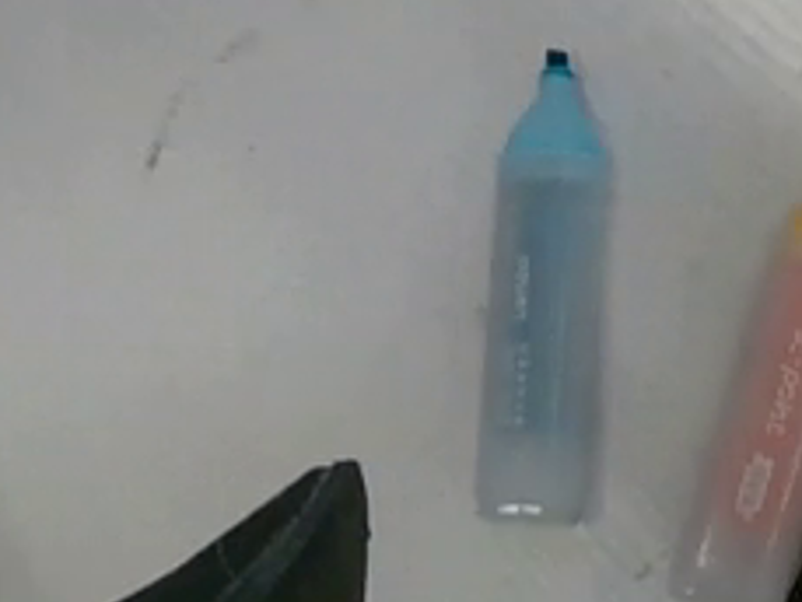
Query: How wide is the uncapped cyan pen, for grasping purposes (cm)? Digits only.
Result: 2.5
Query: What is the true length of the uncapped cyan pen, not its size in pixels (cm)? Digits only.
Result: 10.4
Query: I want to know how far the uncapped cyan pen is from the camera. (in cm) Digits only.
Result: 29.8
